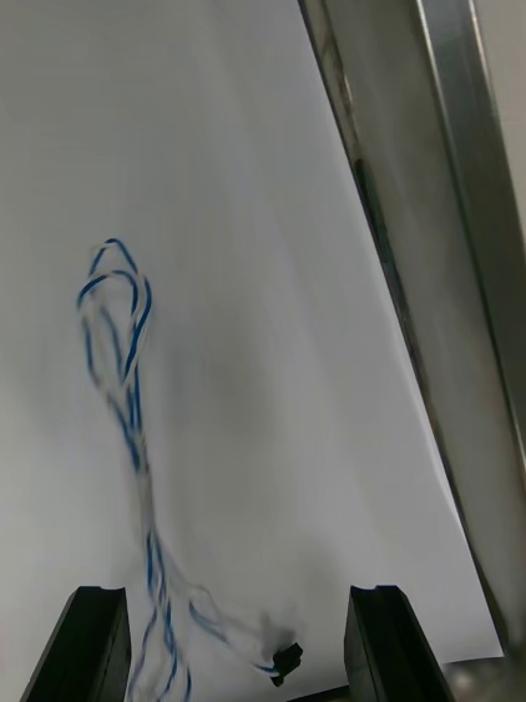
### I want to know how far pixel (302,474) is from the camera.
0.149 meters

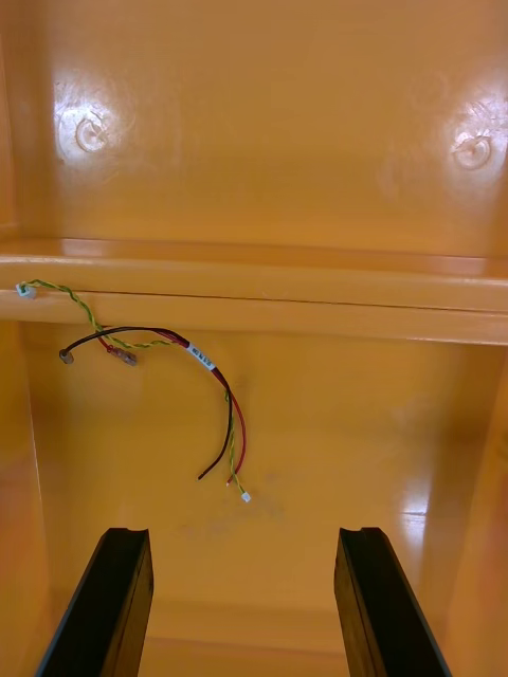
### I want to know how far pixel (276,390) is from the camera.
0.263 meters

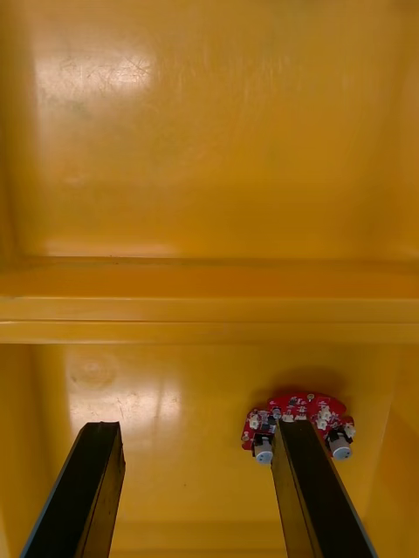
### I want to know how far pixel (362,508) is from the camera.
0.331 meters

